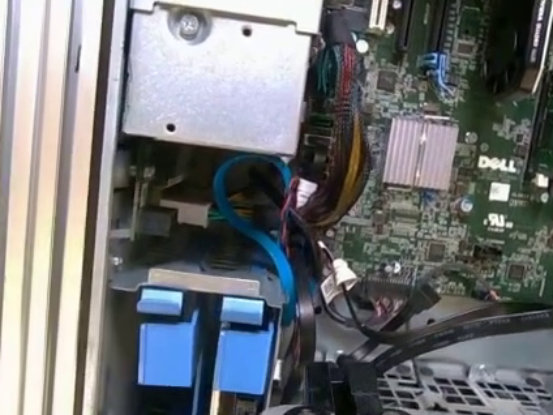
Query: Relative to the camera, is the point at column 218, row 238 nearer than the point at column 187, row 396? (yes/no)
Result: yes
Query: Where along the depth axis is the point at column 214, row 317, counting from the camera in centimetres? Roughly is fine.
Result: ~22 cm
Query: The point at column 492, row 29 is how far from the camera in centimetres? Roughly is fine.
Result: ~30 cm
Query: Straight-line distance, the point at column 260, row 249 to the point at column 108, row 239 in centimetres? Roughly is fine.
Result: ~9 cm
Query: How far from the camera would you say the point at column 108, row 239 is in centimetres? Roughly is fine.
Result: ~19 cm
Query: Which is the more faraway one, the point at column 260, row 249 or the point at column 39, row 383?
Result: the point at column 39, row 383
Query: Work out how far the point at column 218, row 238 is from the point at column 214, row 317. (in centimetres) Roughly is fine.
Result: ~6 cm
